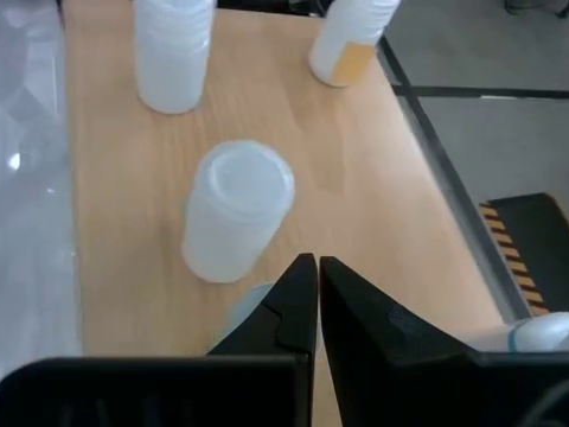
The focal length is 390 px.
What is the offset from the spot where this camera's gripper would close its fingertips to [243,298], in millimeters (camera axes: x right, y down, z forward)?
(-29, 18, 56)

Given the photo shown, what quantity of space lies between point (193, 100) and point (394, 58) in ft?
6.622

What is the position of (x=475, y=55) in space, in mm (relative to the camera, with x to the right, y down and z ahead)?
(1117, -923, 2230)

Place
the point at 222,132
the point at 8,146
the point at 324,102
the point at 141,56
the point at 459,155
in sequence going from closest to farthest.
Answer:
the point at 141,56 < the point at 222,132 < the point at 324,102 < the point at 8,146 < the point at 459,155

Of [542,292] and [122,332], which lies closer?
[122,332]

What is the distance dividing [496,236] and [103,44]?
5.661 ft

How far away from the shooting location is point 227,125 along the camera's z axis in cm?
20.5

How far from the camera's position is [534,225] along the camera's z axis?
1.707 metres

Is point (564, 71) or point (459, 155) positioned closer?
point (459, 155)

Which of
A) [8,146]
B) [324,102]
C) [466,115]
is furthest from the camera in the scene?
[466,115]

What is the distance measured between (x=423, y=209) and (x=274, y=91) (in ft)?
0.360

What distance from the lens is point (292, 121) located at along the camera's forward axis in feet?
0.724

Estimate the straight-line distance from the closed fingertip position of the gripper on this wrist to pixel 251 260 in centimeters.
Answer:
4.9

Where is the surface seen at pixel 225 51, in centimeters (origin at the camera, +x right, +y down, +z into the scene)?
(-3.5, -9.7, 23.1)

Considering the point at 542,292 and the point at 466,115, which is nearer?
the point at 542,292

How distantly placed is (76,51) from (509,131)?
2.221m

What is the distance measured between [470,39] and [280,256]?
2.608m

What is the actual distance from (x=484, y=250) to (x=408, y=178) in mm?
1529

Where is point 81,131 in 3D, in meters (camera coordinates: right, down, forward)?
(-0.093, -0.038, 0.178)

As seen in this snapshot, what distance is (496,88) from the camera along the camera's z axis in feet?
6.984

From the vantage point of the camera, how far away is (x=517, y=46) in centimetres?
242.2

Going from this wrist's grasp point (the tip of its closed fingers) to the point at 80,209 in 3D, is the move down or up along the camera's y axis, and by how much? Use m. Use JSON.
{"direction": "up", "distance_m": 0.020}

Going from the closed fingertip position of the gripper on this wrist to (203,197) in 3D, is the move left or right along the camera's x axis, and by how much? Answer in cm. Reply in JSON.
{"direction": "left", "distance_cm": 3.6}

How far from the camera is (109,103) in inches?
7.45

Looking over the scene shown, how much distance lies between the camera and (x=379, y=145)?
0.764ft

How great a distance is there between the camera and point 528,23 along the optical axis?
8.621 ft

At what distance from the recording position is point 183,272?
6.39 inches
